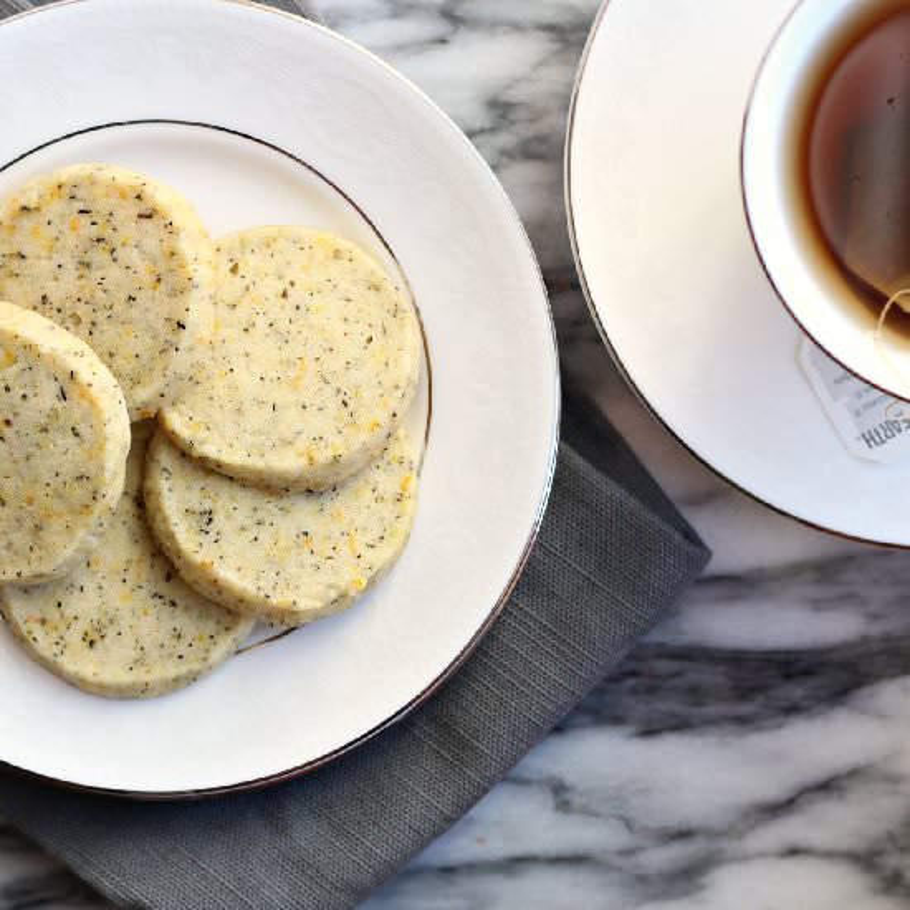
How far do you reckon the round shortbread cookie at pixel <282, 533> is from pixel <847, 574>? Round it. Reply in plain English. It comes to 5 inches.
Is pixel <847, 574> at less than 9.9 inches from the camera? no
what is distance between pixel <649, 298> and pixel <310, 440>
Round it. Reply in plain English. It comes to 3 inches.
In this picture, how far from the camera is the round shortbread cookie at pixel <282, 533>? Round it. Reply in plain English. Looks like 15 inches.
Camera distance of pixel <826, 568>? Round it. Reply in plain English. It's roughly 17 inches from the lens.
